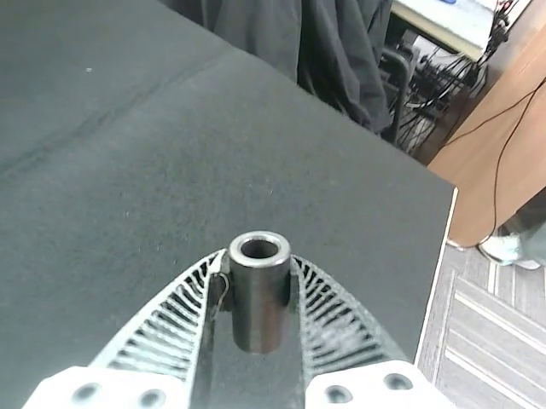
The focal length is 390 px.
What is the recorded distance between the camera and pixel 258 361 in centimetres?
24.1

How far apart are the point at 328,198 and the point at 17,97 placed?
27.0 centimetres

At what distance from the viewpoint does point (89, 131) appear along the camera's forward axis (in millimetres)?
310

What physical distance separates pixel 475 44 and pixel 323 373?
0.901 metres

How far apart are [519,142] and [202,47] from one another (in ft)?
3.210

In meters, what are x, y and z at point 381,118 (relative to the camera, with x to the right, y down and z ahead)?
(0.263, -0.190, 0.909)

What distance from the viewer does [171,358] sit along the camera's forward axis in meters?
0.087

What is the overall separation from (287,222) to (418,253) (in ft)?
0.405

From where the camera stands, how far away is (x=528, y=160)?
107.9 centimetres

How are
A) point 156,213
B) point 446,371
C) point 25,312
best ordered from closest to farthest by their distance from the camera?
point 25,312
point 156,213
point 446,371

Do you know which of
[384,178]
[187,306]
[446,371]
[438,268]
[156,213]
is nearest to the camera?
[187,306]

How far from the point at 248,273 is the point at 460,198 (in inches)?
50.40

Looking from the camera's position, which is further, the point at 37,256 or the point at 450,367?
the point at 450,367

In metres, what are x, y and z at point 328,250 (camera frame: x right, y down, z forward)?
(0.047, 0.042, 0.313)

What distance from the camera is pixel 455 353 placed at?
3.435ft

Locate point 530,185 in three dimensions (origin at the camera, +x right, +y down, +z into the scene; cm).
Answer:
(75.3, -3.9, 112.1)

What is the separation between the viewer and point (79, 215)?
26.1 centimetres

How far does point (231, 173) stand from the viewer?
333mm

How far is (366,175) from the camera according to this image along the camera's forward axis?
0.392 meters

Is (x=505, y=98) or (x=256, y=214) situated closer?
(x=256, y=214)

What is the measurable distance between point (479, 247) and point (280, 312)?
1.432m

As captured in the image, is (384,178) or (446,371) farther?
(446,371)

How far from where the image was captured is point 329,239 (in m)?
0.321
